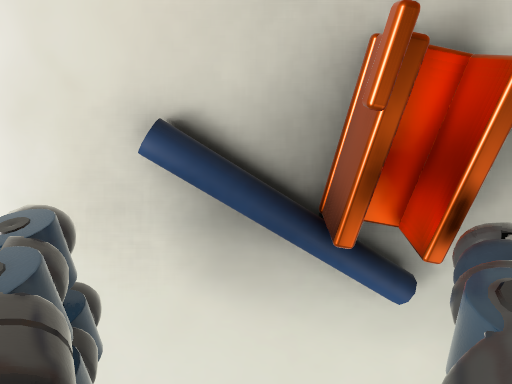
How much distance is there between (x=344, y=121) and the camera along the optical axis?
5.11 inches

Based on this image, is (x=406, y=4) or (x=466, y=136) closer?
(x=406, y=4)

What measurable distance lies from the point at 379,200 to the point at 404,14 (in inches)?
2.94

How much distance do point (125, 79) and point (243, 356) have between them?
0.153 meters

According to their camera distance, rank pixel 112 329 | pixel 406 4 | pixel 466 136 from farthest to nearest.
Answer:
1. pixel 112 329
2. pixel 466 136
3. pixel 406 4

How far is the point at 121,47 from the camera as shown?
12.0 cm

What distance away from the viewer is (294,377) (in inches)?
7.50

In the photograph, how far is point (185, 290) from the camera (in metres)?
0.165

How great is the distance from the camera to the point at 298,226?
0.433 feet

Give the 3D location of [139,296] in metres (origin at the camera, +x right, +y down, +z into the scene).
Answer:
(-0.059, 0.053, 0.167)

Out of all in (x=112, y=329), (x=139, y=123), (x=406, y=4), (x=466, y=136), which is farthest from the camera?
(x=112, y=329)

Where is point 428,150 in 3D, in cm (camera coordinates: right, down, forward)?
(6.7, -1.6, 12.9)

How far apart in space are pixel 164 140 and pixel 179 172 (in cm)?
1.3

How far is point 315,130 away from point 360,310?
9.8cm

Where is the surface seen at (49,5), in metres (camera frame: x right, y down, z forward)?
(-0.072, -0.065, 0.115)

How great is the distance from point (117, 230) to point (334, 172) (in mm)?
100

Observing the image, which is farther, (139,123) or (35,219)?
(139,123)

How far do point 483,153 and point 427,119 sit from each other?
0.087 ft

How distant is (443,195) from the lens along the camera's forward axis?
11.6cm

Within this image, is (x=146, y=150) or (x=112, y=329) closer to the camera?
(x=146, y=150)

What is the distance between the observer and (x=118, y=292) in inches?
6.55

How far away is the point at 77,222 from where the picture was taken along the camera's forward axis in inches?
5.91

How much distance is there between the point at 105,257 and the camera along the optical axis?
0.158 meters
